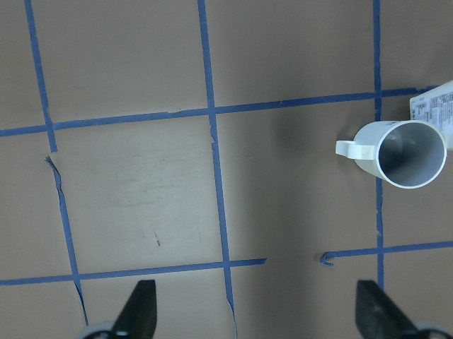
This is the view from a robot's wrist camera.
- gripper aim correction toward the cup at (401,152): Right 23.7 centimeters, up 4.8 centimeters
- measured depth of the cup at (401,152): 47.8 centimeters
